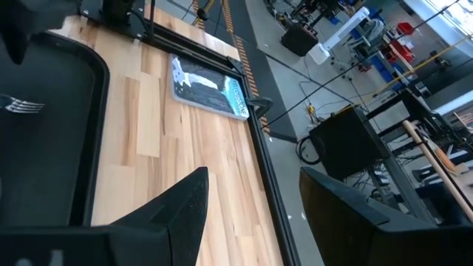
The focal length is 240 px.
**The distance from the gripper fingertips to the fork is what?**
Roughly 15.7 inches

